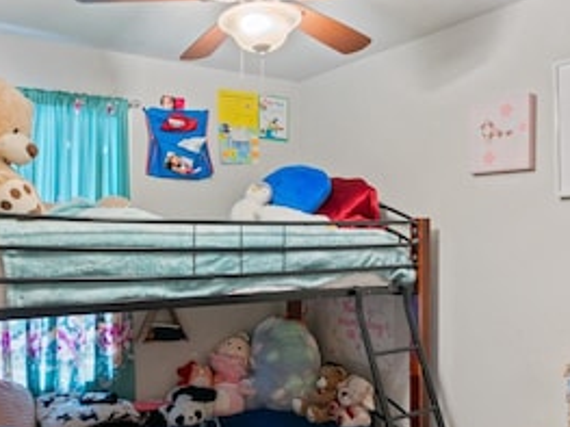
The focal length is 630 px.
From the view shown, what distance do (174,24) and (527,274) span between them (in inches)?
75.9

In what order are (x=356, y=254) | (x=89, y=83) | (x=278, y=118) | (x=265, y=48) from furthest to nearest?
1. (x=278, y=118)
2. (x=89, y=83)
3. (x=356, y=254)
4. (x=265, y=48)

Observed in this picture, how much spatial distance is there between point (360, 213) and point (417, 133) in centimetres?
51

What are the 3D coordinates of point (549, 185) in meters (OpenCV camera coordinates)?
(1.07, -0.11, 2.59)

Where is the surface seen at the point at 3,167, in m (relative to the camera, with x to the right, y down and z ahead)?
(-1.15, -0.18, 2.53)

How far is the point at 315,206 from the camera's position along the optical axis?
121 inches

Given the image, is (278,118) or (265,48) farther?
(278,118)

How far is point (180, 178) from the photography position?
3.57m

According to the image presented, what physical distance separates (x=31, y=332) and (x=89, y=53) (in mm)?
1469

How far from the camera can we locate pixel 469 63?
293 cm

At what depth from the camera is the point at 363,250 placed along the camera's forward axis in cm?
277

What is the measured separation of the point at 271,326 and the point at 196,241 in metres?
1.41

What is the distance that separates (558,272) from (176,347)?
2.02m

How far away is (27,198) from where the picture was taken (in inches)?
86.6

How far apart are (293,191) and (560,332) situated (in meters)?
1.34

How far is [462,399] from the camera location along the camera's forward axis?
2877mm

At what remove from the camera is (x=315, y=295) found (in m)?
2.64

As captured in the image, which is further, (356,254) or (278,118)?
(278,118)

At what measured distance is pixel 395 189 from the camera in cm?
328

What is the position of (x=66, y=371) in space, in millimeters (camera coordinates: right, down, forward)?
(-1104, 800, 3074)

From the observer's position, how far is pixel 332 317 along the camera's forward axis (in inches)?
143

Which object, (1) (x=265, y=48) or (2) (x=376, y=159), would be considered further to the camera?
(2) (x=376, y=159)

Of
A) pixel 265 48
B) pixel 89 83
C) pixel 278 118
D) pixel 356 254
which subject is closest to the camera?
pixel 265 48
